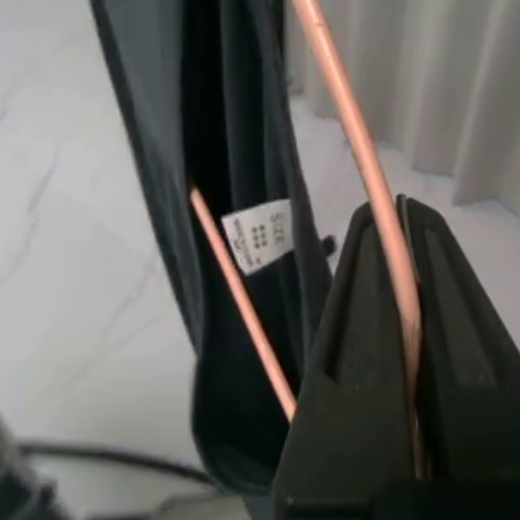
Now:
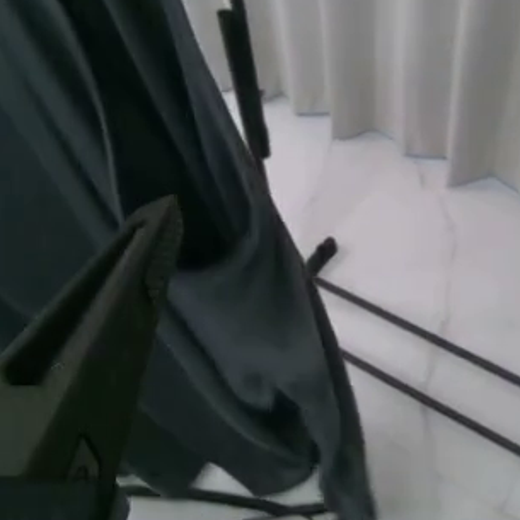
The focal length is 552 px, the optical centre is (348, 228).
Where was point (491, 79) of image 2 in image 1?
[508, 104]
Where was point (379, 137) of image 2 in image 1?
[390, 147]
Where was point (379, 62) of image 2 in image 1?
[401, 74]
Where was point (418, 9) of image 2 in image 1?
[447, 27]
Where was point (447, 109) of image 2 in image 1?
[461, 129]
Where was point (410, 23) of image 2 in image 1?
[437, 39]
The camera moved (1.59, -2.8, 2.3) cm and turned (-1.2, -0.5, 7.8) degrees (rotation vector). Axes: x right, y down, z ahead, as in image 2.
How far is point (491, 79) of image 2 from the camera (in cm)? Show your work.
In image 1: (508, 104)
Lens distortion: small
Corrected for the turn = (508, 104) rotated by (1.2, 0.5, -7.8) degrees = (495, 70)
Shift in y = 70 - 79 = -9 px, too small to triangulate
Estimated depth: about 137.8 cm
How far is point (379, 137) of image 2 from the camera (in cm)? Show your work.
In image 1: (390, 147)
Lens distortion: small
Corrected for the turn = (390, 147) rotated by (1.2, 0.5, -7.8) degrees = (383, 130)
Shift in y = 130 - 137 = -7 px, too small to triangulate
Estimated depth: about 176.2 cm
